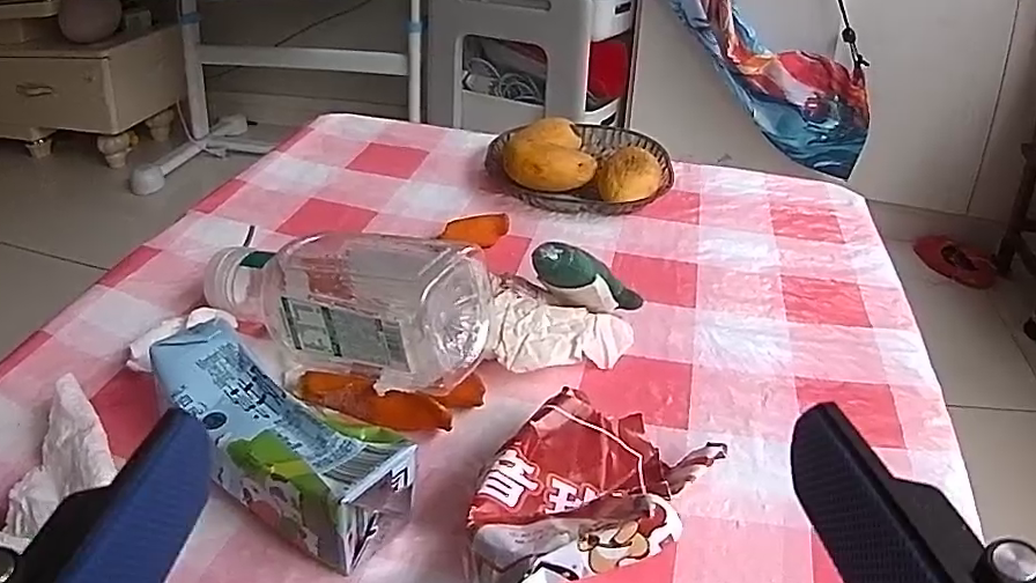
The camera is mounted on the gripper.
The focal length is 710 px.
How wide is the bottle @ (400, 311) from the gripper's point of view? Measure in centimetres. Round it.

around 6 cm

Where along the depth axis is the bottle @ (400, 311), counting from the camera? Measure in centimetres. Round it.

around 28 cm

